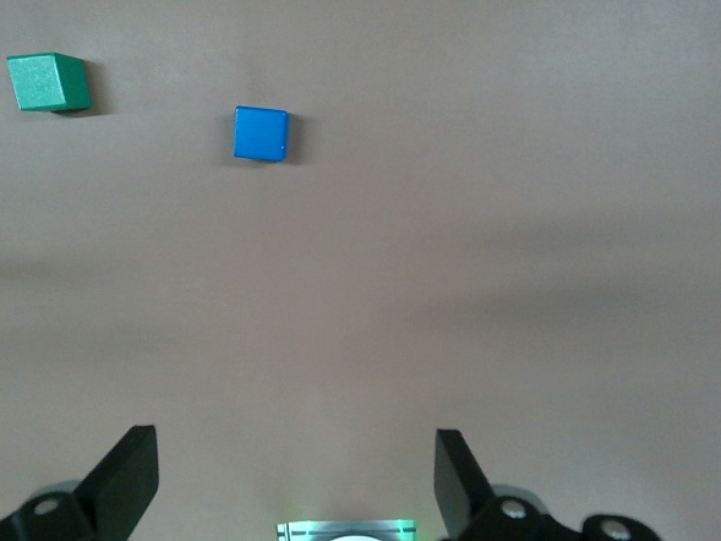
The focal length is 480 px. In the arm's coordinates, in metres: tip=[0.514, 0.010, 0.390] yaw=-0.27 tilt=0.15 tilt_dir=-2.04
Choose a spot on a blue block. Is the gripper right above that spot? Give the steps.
Blue block: at (260, 126)
Where the gripper would land: (329, 233)
Offset right in the image ≈ -0.065 m
Offset up in the image ≈ 0.115 m
Image right, in the arm's axes = (cos(yaw), sin(yaw)) = (cos(-0.27), sin(-0.27)) = (0.964, -0.267)
Image up, in the arm's axes = (-sin(yaw), cos(yaw)) = (0.267, 0.964)
Move = offset right · image right + offset up · image up = -0.065 · (0.964, -0.267) + 0.115 · (0.267, 0.964) = (-0.032, 0.128) m
Target = tip + move = (0.514, 0.010) + (-0.032, 0.128) = (0.482, 0.138) m
Length of the move = √((-0.032)² + 0.128²) = 0.132 m
Lined up (within 0.02 m)? 0.132 ≥ 0.02, so no
